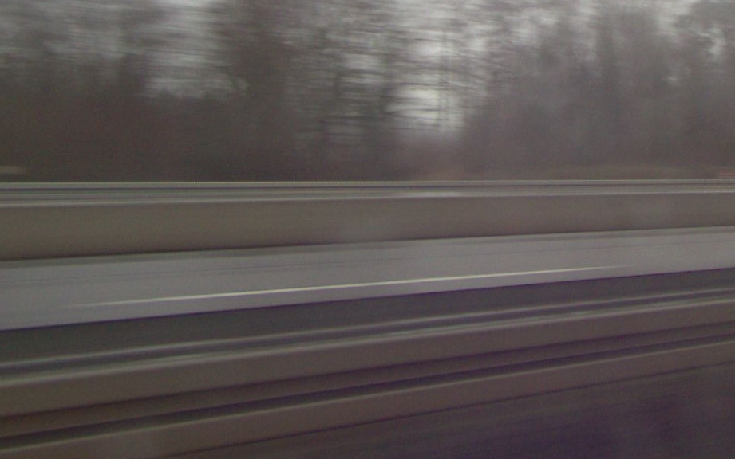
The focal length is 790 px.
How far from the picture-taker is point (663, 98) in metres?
50.9

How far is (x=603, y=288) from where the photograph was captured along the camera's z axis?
173 inches

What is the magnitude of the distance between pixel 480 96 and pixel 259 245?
110 feet

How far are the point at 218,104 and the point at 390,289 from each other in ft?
92.4

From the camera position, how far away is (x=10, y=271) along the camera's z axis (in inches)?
111

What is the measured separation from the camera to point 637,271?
4474 mm

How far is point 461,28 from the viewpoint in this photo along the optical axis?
114 ft

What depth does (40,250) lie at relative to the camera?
9.43 ft

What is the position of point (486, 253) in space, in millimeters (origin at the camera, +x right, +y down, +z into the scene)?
(522, 102, 3456)

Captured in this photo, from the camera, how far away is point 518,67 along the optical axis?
6559 centimetres

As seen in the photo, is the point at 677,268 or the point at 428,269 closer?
the point at 428,269

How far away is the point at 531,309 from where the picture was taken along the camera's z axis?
3928 millimetres

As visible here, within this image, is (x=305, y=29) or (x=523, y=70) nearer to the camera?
(x=305, y=29)

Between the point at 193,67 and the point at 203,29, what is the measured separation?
1516 millimetres

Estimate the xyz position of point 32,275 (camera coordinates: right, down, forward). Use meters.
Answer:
(-1.05, 0.13, 2.85)

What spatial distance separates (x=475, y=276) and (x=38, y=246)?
174cm

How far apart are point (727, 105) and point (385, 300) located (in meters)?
57.5

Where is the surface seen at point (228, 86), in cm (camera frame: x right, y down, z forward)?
(-505, -521, 3077)

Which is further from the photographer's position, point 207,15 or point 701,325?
point 207,15

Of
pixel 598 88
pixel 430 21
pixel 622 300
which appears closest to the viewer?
pixel 622 300

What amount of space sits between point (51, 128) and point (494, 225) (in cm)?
2770

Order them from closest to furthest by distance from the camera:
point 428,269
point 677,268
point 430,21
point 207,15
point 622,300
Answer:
point 428,269
point 622,300
point 677,268
point 207,15
point 430,21

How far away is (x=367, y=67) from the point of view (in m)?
34.6
